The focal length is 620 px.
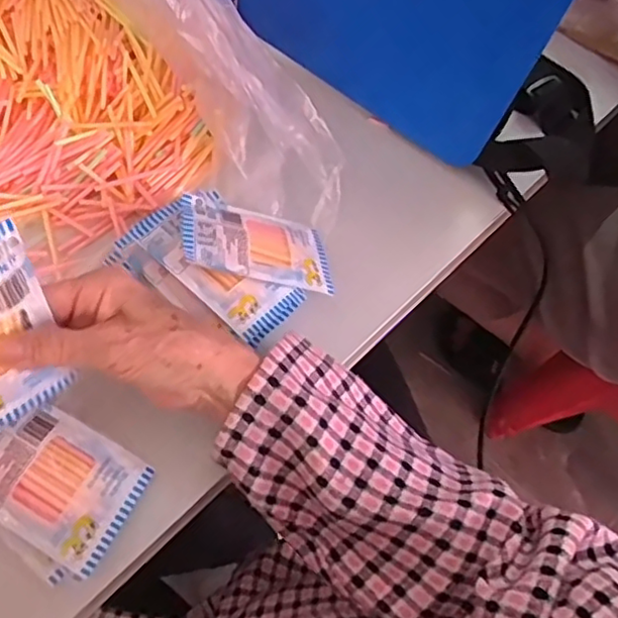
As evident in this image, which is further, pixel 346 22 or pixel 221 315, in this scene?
pixel 346 22

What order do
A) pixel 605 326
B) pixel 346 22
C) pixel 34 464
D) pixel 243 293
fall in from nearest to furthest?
pixel 34 464 < pixel 243 293 < pixel 346 22 < pixel 605 326

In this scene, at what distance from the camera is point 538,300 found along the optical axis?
745 millimetres

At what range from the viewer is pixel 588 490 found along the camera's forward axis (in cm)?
107.3

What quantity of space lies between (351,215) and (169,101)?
0.18 metres

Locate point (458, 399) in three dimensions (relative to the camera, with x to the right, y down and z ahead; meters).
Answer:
(0.256, 0.152, 1.121)

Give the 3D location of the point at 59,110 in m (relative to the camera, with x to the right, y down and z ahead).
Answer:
(-0.181, -0.144, 0.428)

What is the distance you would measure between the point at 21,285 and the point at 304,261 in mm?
181

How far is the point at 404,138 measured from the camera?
0.50 m

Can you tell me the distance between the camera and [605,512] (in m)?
1.06

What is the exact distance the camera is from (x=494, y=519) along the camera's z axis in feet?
1.16

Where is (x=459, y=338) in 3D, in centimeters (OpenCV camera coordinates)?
(26.0, 4.9, 112.1)

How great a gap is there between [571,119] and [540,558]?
357mm

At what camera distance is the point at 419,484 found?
354 millimetres

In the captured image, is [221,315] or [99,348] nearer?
[99,348]

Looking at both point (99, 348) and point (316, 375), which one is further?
point (316, 375)

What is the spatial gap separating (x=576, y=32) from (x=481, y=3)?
21.5 cm

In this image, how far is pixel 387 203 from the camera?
52.0 centimetres

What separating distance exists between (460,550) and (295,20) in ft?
1.31

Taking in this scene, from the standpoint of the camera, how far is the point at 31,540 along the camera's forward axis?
1.089 ft

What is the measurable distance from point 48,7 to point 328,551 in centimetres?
42.4

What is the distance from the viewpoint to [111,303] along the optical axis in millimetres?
318

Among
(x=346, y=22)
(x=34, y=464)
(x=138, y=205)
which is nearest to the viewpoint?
(x=34, y=464)
